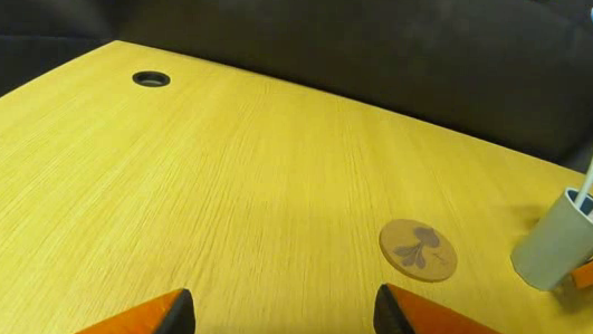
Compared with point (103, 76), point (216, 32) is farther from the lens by 11 centimetres.
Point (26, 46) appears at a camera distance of 43 centimetres.
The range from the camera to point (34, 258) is 18 centimetres.
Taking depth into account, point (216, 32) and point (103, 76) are 20 centimetres apart.
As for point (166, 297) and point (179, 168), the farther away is point (179, 168).
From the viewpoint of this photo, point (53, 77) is 37 centimetres away.
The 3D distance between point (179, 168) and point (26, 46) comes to 42 centimetres.
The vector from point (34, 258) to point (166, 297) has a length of 13 centimetres.
